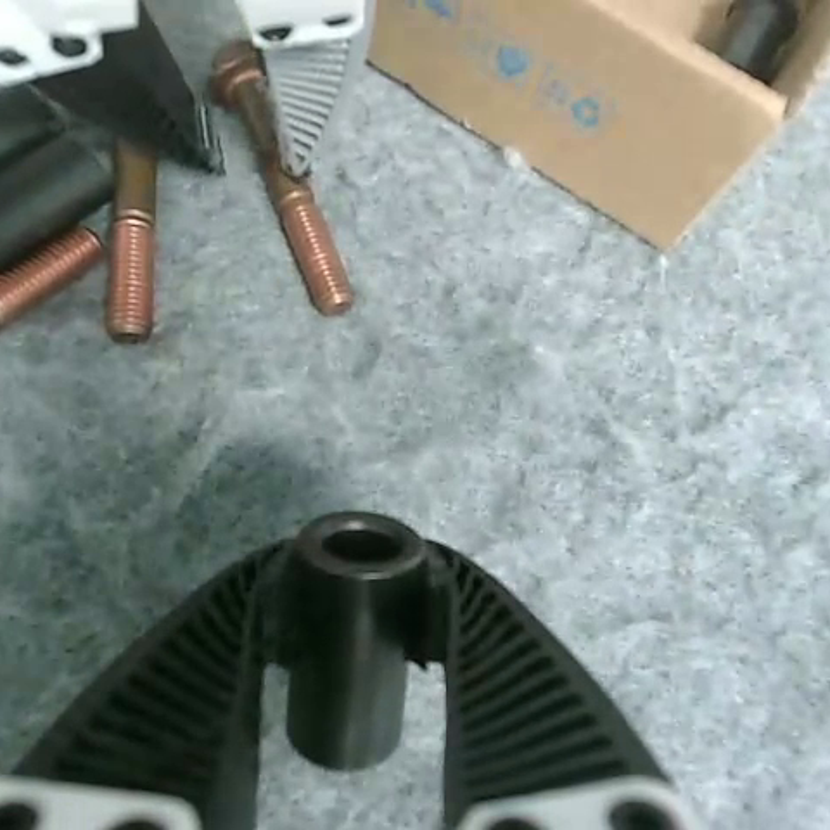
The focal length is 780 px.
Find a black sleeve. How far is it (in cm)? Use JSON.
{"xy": [348, 656], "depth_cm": 11.0}
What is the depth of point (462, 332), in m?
0.189
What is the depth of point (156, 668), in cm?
9.0
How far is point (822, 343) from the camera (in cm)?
20.7
